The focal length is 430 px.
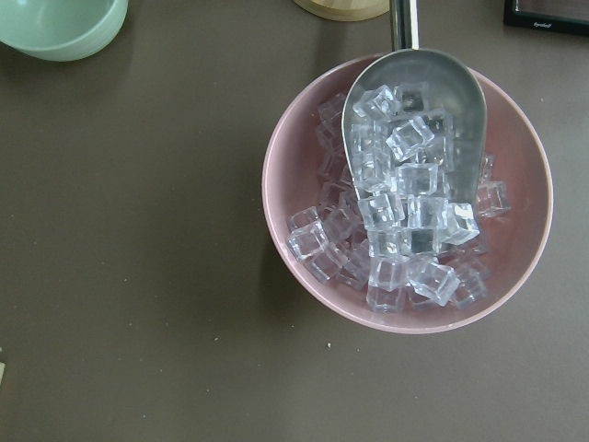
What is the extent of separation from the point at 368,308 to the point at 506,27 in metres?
0.315

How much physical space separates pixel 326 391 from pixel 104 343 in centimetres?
19.8

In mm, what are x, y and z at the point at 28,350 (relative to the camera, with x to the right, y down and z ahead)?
(-235, 115, 374)

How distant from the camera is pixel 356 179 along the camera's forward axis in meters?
0.301

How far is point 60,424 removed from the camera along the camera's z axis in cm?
36.3

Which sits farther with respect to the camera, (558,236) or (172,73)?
(172,73)

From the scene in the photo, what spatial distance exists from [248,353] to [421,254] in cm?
17.3

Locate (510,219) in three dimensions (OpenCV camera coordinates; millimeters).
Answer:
(165, 0, 326)

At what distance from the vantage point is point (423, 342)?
36.9 cm

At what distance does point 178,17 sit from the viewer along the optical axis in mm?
425

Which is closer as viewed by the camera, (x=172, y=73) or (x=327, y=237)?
(x=327, y=237)

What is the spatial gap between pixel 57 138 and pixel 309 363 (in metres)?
0.315

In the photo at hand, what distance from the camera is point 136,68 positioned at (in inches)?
16.40

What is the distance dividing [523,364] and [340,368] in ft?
0.515

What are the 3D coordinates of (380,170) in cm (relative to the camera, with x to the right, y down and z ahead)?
(6.0, -3.4, 30.0)

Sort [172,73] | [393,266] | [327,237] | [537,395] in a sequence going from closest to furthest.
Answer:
[393,266] → [327,237] → [537,395] → [172,73]

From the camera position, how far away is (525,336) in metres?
0.368

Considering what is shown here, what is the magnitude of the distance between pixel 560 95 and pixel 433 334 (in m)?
0.258

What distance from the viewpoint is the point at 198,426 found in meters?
0.361

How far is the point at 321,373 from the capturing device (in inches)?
14.42

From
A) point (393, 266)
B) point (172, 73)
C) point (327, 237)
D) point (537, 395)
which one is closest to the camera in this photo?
point (393, 266)

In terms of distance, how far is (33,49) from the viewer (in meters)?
0.358

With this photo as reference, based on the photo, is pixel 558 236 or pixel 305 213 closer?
pixel 305 213
